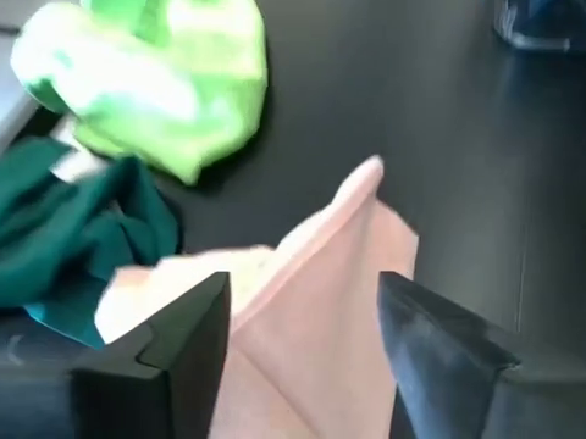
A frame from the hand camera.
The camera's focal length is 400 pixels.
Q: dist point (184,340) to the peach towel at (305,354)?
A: 95 mm
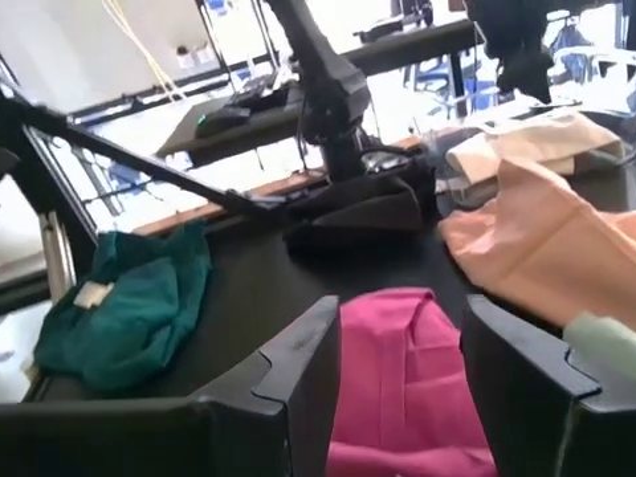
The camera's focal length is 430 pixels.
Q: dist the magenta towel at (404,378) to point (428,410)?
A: 22 mm
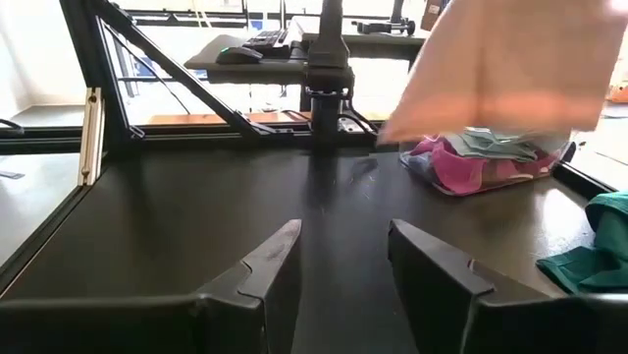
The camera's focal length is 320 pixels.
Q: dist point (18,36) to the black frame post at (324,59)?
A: 3579 mm
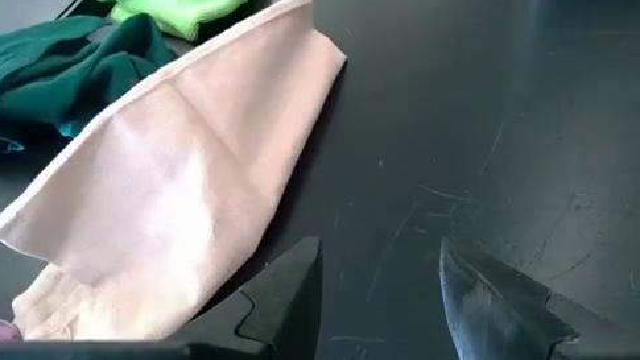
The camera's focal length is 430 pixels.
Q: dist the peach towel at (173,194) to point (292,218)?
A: 64 mm
